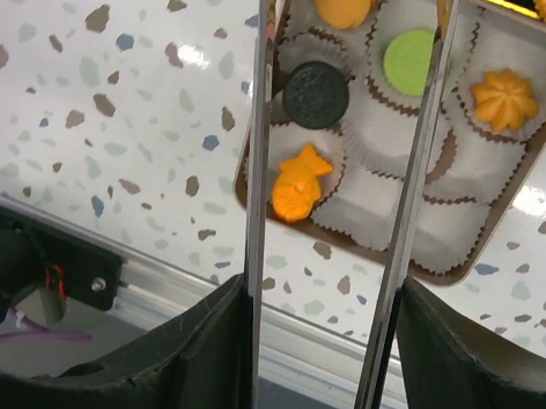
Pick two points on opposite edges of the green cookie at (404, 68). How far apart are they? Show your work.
Physical size ≈ 4.2 cm
Edges: (400, 91), (412, 29)
Size in the image = √((412 - 400)² + (91 - 29)²) = 63 px
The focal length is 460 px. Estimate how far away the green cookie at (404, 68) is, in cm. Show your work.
Distance = focal length × physical size / size in the image = 460 × 4.2 / 63 = 30.7 cm
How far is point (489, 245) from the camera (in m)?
0.377
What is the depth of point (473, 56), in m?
0.300
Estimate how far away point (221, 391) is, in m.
0.104
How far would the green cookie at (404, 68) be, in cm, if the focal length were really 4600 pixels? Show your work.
Distance = focal length × physical size / size in the image = 4600 × 4.2 / 63 = 306.7 cm
